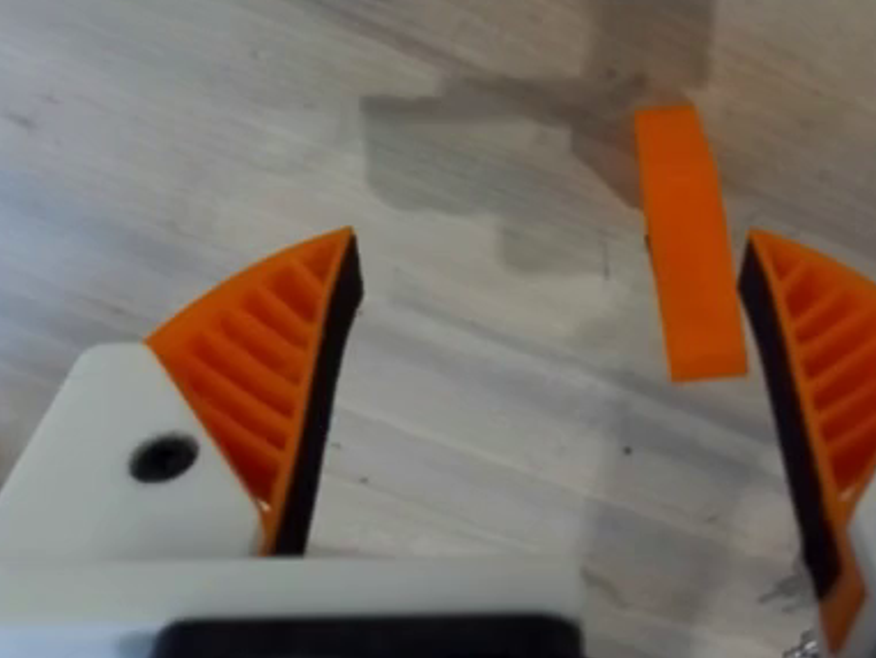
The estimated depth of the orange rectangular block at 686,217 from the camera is 22.4 cm.
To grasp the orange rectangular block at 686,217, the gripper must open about 2.0 cm.
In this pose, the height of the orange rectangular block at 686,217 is 9.1 cm.
